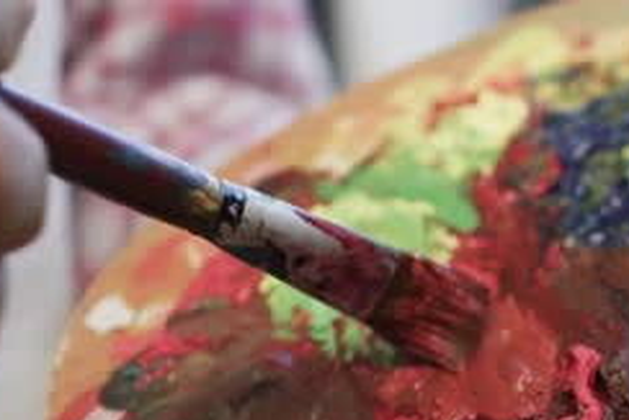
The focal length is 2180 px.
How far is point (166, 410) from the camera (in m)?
0.574
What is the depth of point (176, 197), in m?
0.523
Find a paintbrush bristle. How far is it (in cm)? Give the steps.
Position in the image: (431, 313)
Edges: (387, 289), (478, 341)
Apparent span = √((478 − 387)² + (341 − 289)²) = 105 px
True span ≈ 2.7 cm
Distance from the camera = focal length × true span / apparent span = 2180 × 2.7 / 105 = 56.1 cm
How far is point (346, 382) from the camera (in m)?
0.567
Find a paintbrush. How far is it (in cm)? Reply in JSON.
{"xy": [271, 233], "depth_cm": 54.0}
